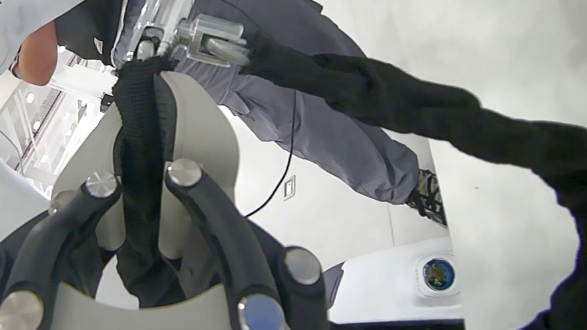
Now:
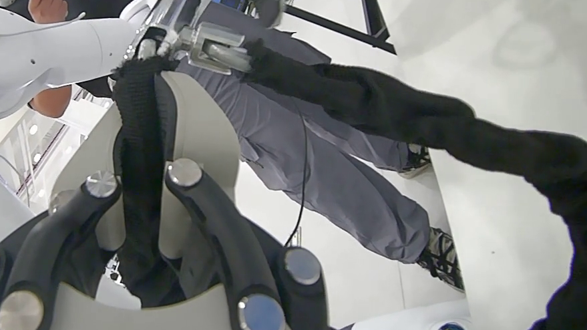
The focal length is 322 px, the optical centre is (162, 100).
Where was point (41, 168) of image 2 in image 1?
[41, 135]
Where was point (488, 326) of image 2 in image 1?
[467, 261]
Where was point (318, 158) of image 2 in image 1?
[309, 108]
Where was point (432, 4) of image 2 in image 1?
out of view
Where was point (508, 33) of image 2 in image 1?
out of view
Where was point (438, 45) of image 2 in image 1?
out of view
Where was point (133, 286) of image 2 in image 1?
on the gripper
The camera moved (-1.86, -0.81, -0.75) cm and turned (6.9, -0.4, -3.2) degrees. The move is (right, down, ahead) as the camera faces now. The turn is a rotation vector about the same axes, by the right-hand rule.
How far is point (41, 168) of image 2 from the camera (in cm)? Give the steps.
In image 1: (41, 135)
Lens distortion: small
Corrected for the turn = (41, 135) rotated by (-6.9, 0.4, 3.2) degrees = (38, 168)
Shift in x = 38 - 41 = -3 px, too small to triangulate
Estimated depth: about 468.6 cm
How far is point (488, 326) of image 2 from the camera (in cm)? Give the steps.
In image 1: (467, 261)
Lens distortion: too large to triangulate
Estimated depth: about 20.3 cm
